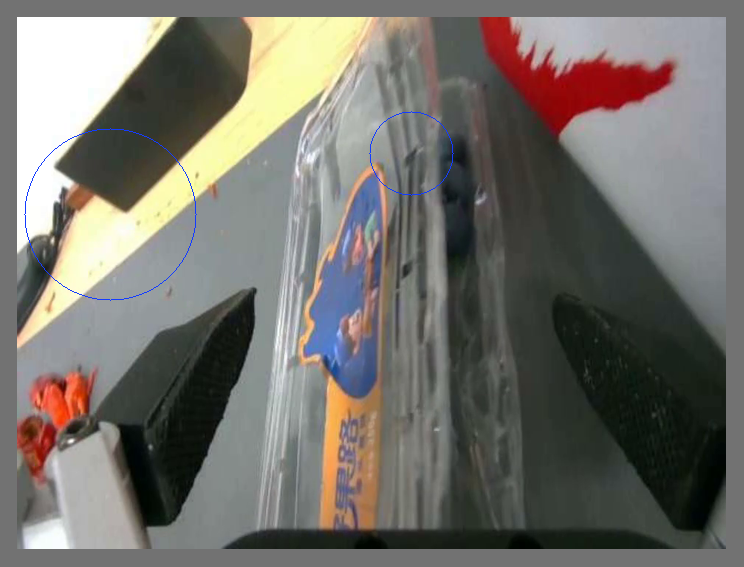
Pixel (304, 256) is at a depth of 0.24 m.
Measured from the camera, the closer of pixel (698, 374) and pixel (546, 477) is pixel (698, 374).
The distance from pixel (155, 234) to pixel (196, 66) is 0.15 m.
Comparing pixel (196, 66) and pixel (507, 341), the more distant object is pixel (196, 66).
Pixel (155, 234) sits 0.40 m from the camera.
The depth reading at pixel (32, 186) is 0.63 m.
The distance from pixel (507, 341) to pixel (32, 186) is 0.84 m.
